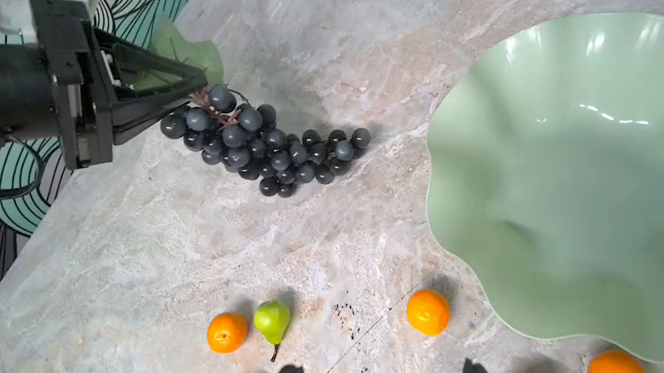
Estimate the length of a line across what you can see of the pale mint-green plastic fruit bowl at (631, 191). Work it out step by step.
Real size ≈ 22.0 cm
Edge pixels: (627, 351), (630, 13)
Apparent size = √((630 - 627)² + (351 - 13)²) = 338 px
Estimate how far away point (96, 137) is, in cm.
25.5
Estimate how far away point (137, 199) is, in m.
0.456
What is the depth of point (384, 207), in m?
0.342
